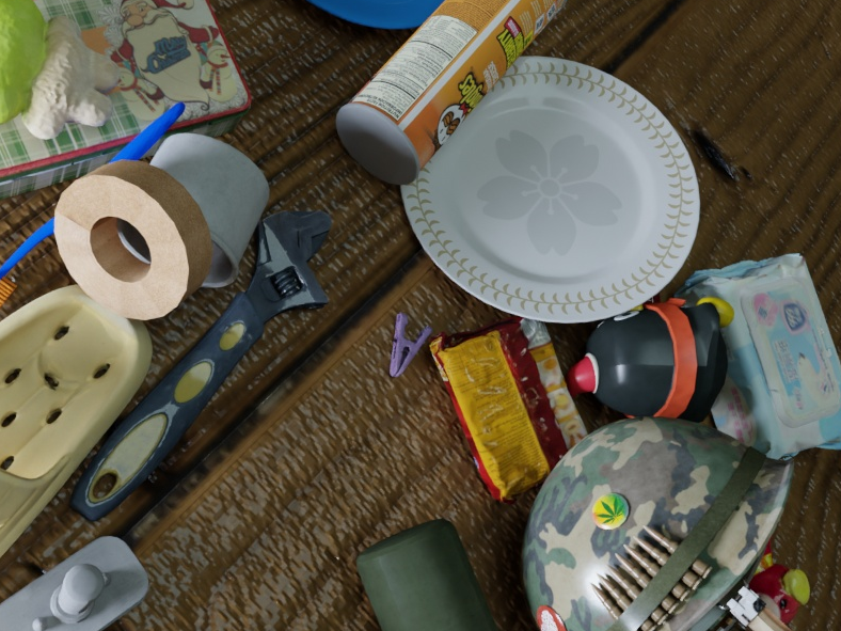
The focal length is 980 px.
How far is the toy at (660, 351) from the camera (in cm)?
76.0
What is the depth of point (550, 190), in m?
0.775
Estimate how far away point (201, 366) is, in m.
0.648
